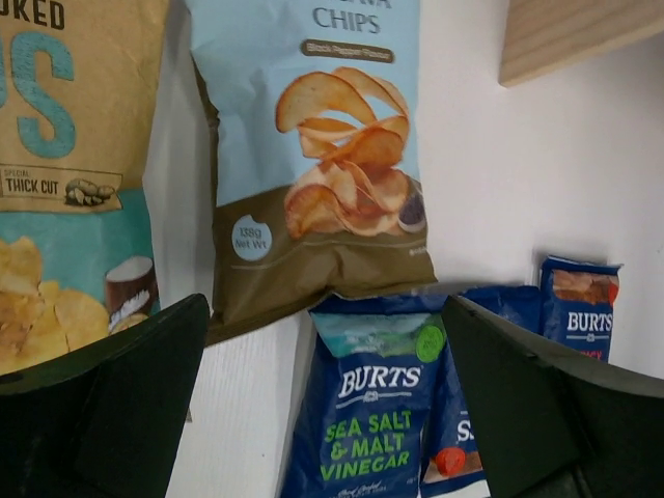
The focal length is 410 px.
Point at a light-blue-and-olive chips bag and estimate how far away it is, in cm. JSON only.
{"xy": [307, 80], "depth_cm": 21.9}
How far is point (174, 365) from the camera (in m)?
0.117
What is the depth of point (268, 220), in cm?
23.1
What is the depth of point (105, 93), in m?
0.193
